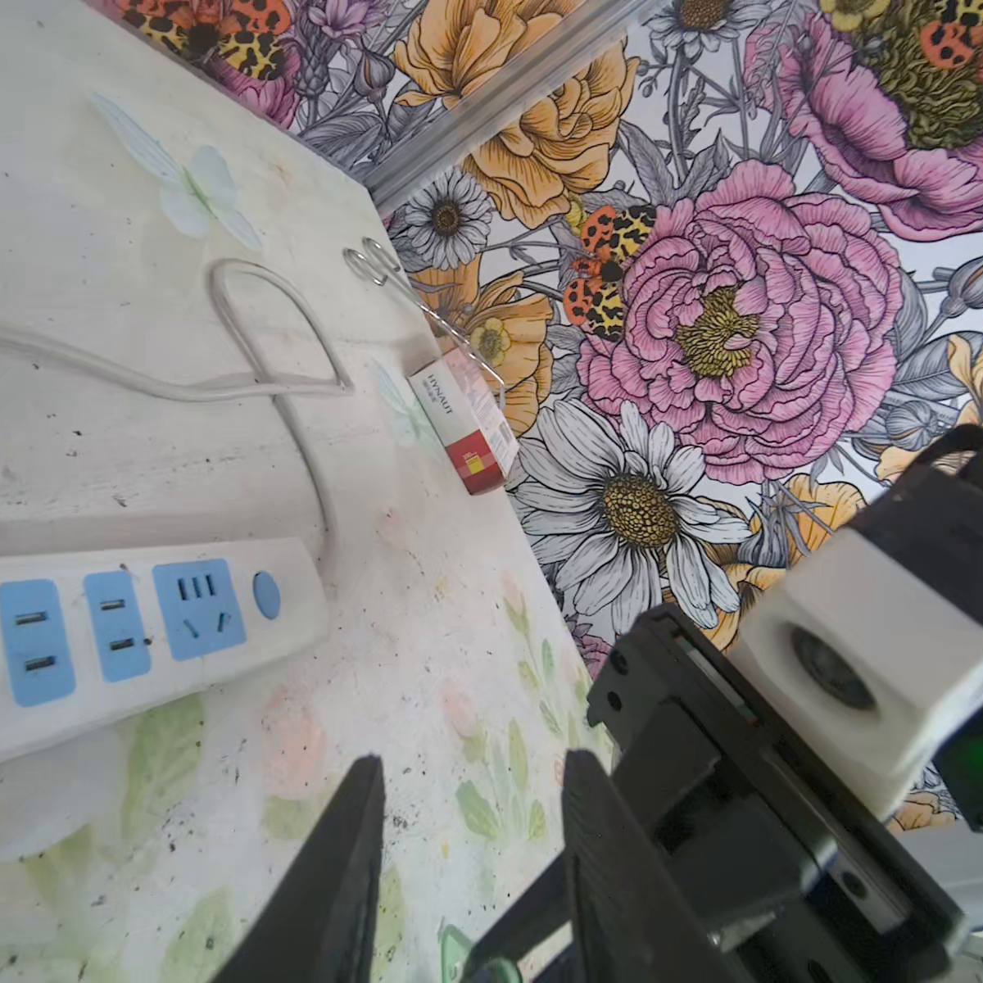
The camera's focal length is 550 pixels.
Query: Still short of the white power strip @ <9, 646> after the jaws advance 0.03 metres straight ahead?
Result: Yep
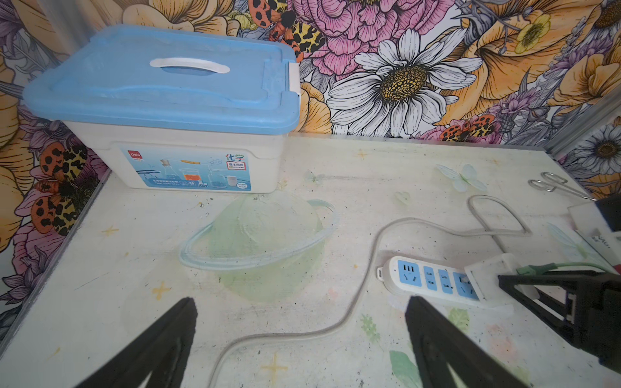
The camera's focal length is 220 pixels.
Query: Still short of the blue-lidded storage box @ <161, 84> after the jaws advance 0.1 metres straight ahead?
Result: Yep
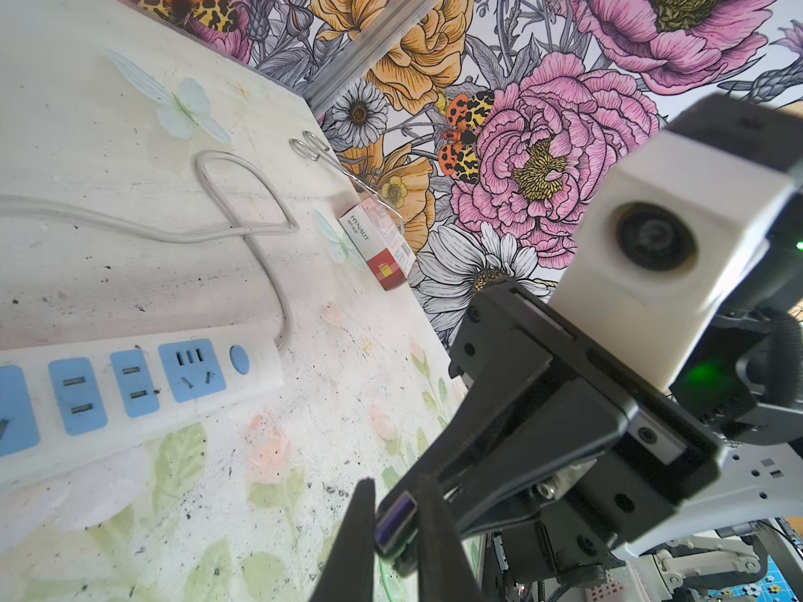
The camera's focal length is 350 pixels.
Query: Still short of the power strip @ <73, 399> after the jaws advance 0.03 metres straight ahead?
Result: Yep
